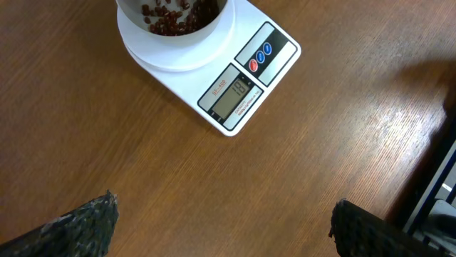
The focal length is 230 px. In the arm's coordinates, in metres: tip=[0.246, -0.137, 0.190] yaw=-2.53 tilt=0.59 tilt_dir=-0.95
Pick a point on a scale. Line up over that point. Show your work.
Scale: pixel (222, 71)
Going straight down, the gripper lands at: (228, 177)
Offset right in the picture: about -0.007 m
Offset up in the picture: about 0.131 m
Picture right, in the arm's axes = (cos(yaw), sin(yaw)) = (cos(-2.53), sin(-2.53)) = (-0.819, -0.574)
Picture up, in the arm's axes = (-sin(yaw), cos(yaw)) = (0.574, -0.819)
Move = offset right * picture right + offset up * picture up = -0.007 * (-0.819, -0.574) + 0.131 * (0.574, -0.819) = (0.081, -0.103) m
Goal = tip + move = (0.246, -0.137) + (0.081, -0.103) = (0.327, -0.240) m
Distance to move = sqrt(0.081^2 + (-0.103)^2) = 0.131 m
Lined up already (within 0.02 m)? 0.131 >= 0.02, so no
